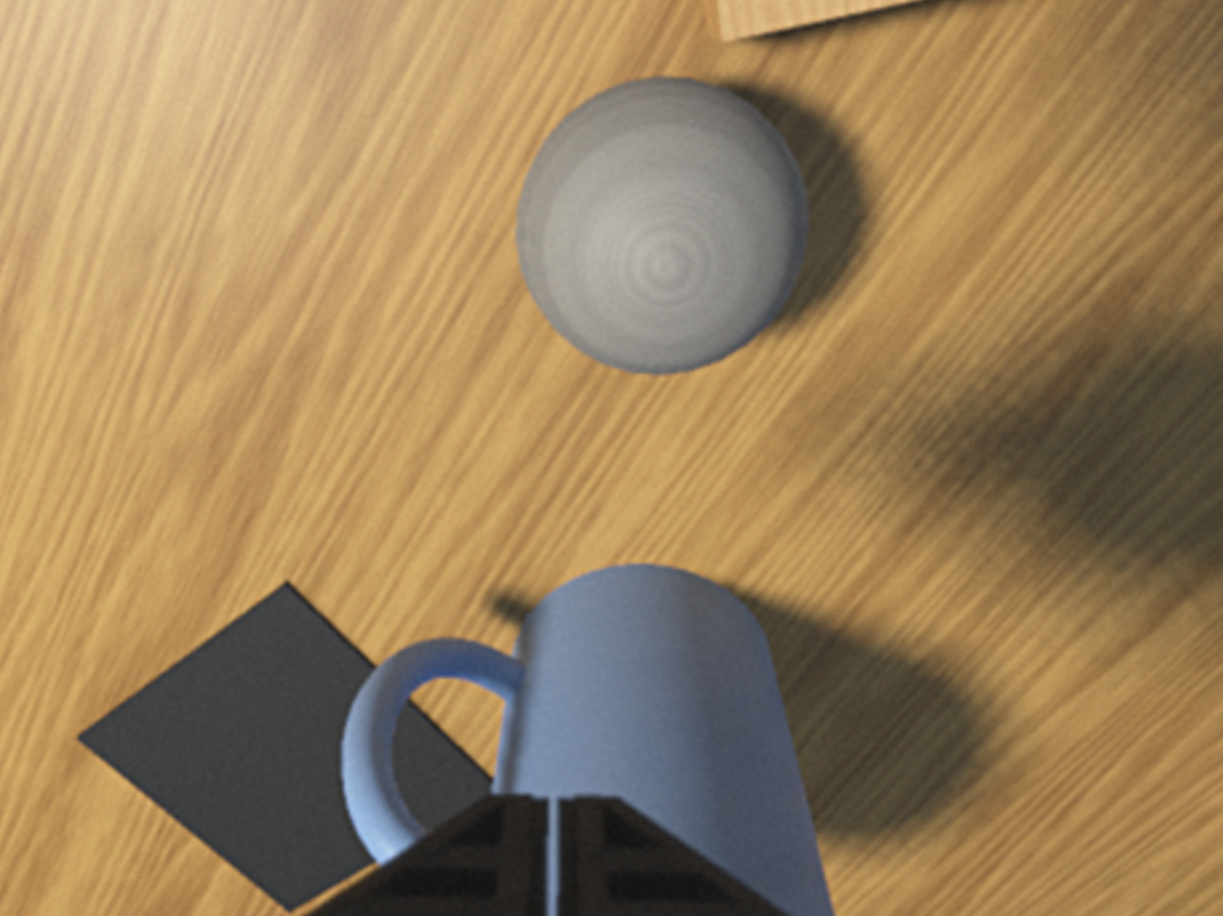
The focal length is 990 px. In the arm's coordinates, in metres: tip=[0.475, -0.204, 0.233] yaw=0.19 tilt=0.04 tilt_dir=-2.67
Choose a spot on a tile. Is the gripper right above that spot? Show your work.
Tile: pixel (276, 749)
Spot straight below the gripper: (584, 315)
Gap right in the picture ~ -0.089 m
Gap up in the picture ~ -0.135 m
Picture right, in the arm's axes = (cos(yaw), sin(yaw)) = (cos(0.19), sin(0.19)) = (0.982, 0.189)
Picture up, in the arm's axes = (-sin(yaw), cos(yaw)) = (-0.189, 0.982)
Move = gap right * picture right + gap up * picture up = -0.089 * (0.982, 0.189) + (-0.135) * (-0.189, 0.982) = (-0.062, -0.149) m
Target = tip + move = (0.475, -0.204) + (-0.062, -0.149) = (0.413, -0.353) m
Length of the move = sqrt((-0.062)**2 + (-0.149)**2) = 0.161 m
Lined up (within 0.02 m)? 0.161 >= 0.02, so no
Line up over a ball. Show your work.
Ball: pixel (660, 225)
Spot straight below the gripper: (584, 315)
Gap right in the picture ~ 0.013 m
Gap up in the picture ~ 0.033 m
Picture right, in the arm's axes = (cos(yaw), sin(yaw)) = (cos(0.19), sin(0.19)) = (0.982, 0.189)
Picture up, in the arm's axes = (-sin(yaw), cos(yaw)) = (-0.189, 0.982)
Move = gap right * picture right + gap up * picture up = 0.013 * (0.982, 0.189) + 0.033 * (-0.189, 0.982) = (0.007, 0.035) m
Target = tip + move = (0.475, -0.204) + (0.007, 0.035) = (0.482, -0.169) m
Length of the move = sqrt(0.007**2 + 0.035**2) = 0.036 m
Lined up to begin with (within 0.02 m)? 0.036 >= 0.02, so no
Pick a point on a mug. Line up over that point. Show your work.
Mug: pixel (631, 725)
Spot straight below the gripper: (584, 315)
Gap right in the picture ~ 0.012 m
Gap up in the picture ~ -0.069 m
Picture right, in the arm's axes = (cos(yaw), sin(yaw)) = (cos(0.19), sin(0.19)) = (0.982, 0.189)
Picture up, in the arm's axes = (-sin(yaw), cos(yaw)) = (-0.189, 0.982)
Move = gap right * picture right + gap up * picture up = 0.012 * (0.982, 0.189) + (-0.069) * (-0.189, 0.982) = (0.025, -0.065) m
Target = tip + move = (0.475, -0.204) + (0.025, -0.065) = (0.500, -0.269) m
Length of the move = sqrt(0.025**2 + (-0.065)**2) = 0.070 m
Lined up to begin with (within 0.02 m)? 0.070 >= 0.02, so no
